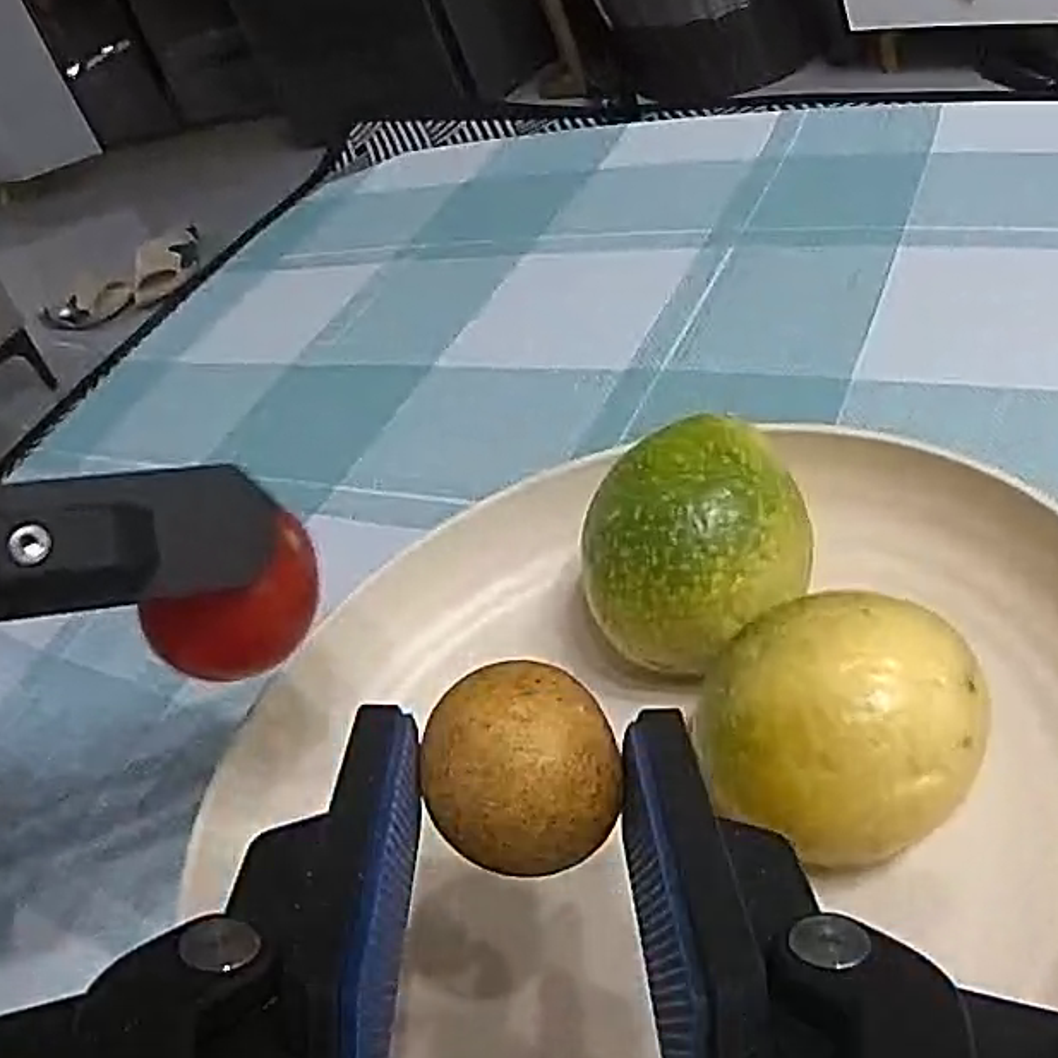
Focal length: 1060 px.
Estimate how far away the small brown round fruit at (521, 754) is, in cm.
12.6
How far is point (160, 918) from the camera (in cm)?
22.7
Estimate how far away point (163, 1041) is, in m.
0.07
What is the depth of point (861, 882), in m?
0.17
